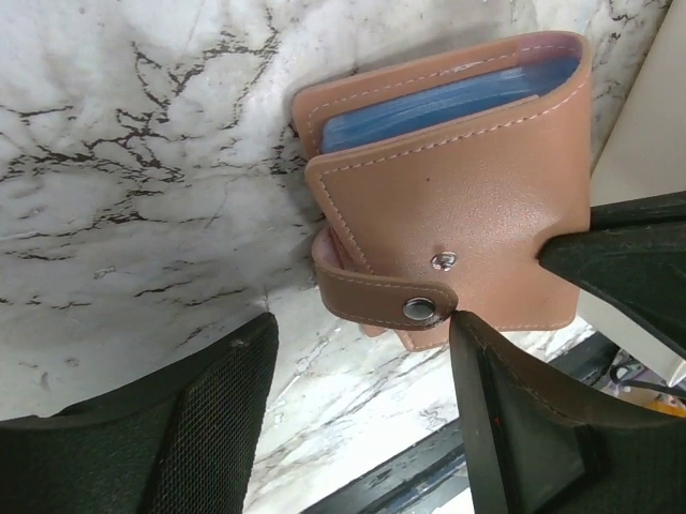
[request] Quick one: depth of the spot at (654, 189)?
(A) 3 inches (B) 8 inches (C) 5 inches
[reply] (B) 8 inches
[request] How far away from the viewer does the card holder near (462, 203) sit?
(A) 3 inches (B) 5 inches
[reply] (B) 5 inches
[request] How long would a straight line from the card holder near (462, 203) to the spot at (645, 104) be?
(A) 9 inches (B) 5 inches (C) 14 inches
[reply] (B) 5 inches
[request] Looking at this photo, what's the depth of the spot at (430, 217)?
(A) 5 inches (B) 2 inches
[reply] (A) 5 inches
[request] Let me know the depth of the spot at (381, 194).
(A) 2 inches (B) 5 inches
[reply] (B) 5 inches
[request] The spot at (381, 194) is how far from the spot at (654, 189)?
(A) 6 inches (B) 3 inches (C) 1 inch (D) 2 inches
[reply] (A) 6 inches
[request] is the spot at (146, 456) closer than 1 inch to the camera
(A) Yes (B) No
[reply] (B) No
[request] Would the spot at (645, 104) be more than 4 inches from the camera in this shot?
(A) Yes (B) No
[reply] (A) Yes
